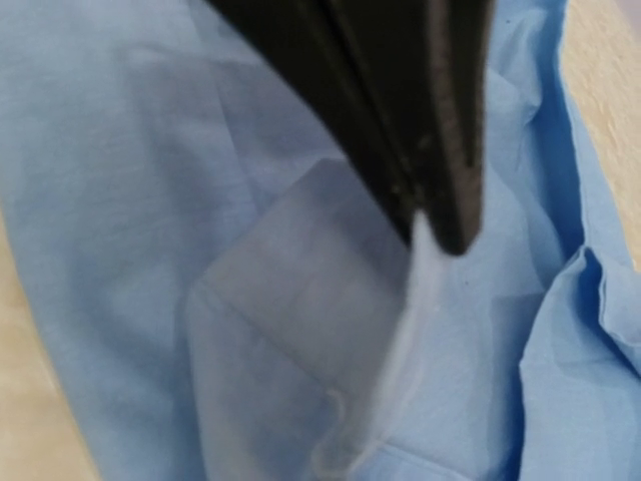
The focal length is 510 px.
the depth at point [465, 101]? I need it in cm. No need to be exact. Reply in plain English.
The depth is 7 centimetres.
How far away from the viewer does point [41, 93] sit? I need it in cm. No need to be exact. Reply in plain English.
It's roughly 16 centimetres from the lens.
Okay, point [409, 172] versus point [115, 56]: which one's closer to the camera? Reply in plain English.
The closer one is point [409, 172].
